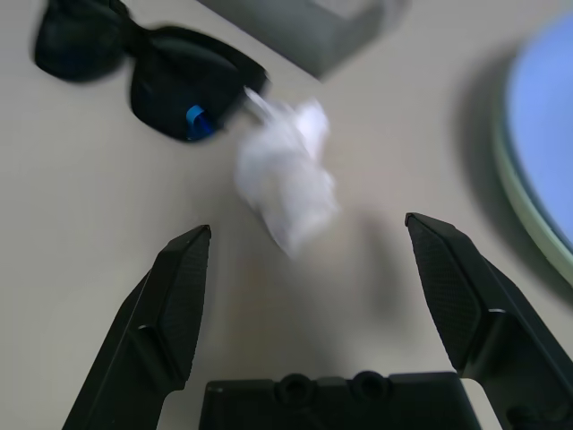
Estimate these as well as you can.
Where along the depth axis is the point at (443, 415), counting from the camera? 2.4 inches
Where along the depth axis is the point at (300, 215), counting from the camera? 5.8 inches
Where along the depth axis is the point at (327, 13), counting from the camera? 7.6 inches
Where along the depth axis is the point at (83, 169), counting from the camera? 6.8 inches
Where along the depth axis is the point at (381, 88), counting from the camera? 8.1 inches
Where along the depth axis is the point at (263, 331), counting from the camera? 5.4 inches
